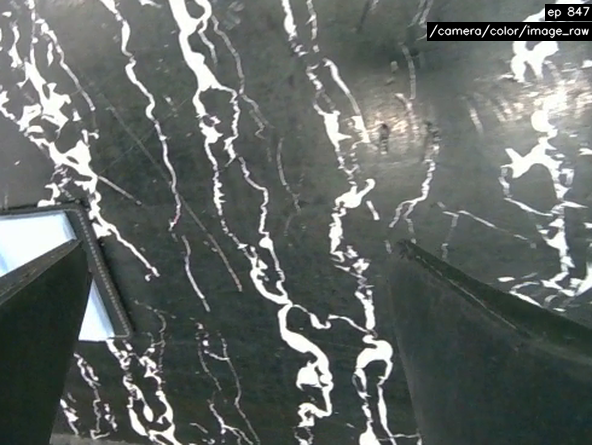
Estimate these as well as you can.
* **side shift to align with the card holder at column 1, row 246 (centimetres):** left: 15.5
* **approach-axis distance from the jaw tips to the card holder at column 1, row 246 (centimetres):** 11.5
